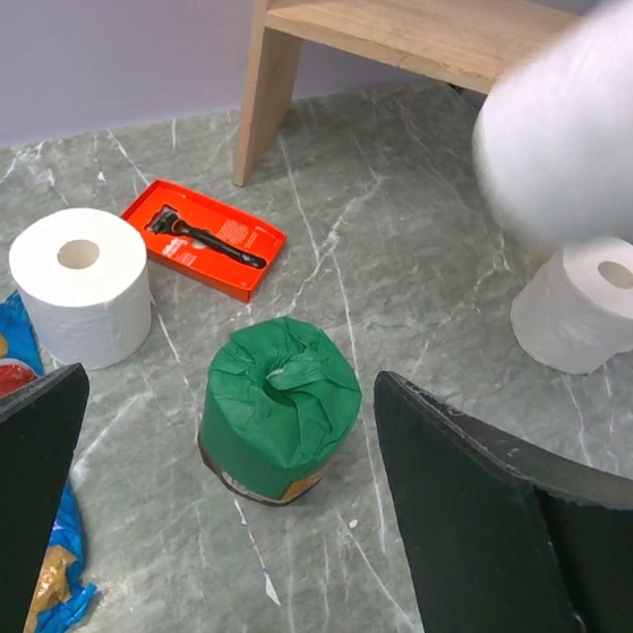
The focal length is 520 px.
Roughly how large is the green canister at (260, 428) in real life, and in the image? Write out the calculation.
Actual size: about 15.1 cm
Endpoints: (224, 484), (323, 331)
Apparent size = sqrt((323 - 224)^2 + (484 - 331)^2) = 182 px
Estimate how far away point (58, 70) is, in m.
0.611
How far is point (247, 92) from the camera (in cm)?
55.0
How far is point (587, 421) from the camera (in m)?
0.514
